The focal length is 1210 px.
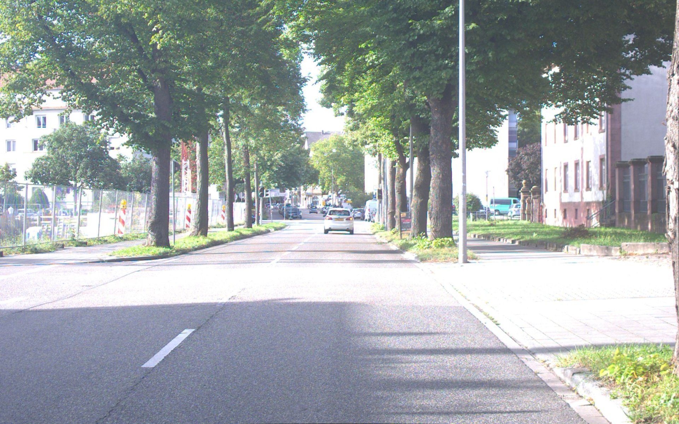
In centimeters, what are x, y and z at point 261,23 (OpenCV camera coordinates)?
(-282, -681, 4518)

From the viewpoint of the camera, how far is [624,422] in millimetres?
7803

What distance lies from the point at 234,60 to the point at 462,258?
68.1 feet

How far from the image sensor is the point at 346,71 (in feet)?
168

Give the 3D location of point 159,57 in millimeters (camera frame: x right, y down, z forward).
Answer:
(-5384, -4550, 36769)

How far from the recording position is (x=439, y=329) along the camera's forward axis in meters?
13.4

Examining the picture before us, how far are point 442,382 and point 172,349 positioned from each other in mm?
3162

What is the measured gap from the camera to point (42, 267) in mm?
26315

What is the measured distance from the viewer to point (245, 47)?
149ft

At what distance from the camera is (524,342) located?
12.2 m

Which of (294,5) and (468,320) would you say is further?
(294,5)

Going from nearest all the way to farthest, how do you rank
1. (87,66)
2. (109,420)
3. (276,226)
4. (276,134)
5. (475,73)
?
1. (109,420)
2. (475,73)
3. (87,66)
4. (276,134)
5. (276,226)

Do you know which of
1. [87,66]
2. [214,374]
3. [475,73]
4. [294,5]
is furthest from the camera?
[294,5]

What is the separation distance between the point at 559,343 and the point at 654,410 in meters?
4.50

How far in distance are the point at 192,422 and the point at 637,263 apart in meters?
17.2

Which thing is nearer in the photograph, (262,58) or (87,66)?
(87,66)

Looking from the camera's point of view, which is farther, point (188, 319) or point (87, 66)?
point (87, 66)

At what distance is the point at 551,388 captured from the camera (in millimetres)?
9265

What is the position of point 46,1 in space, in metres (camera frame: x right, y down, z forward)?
(-8.47, -5.96, 35.28)

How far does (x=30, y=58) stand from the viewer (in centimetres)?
3652

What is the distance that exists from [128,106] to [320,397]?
28.5 metres

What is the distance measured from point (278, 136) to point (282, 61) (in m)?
22.6

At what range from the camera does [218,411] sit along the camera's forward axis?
8423 mm
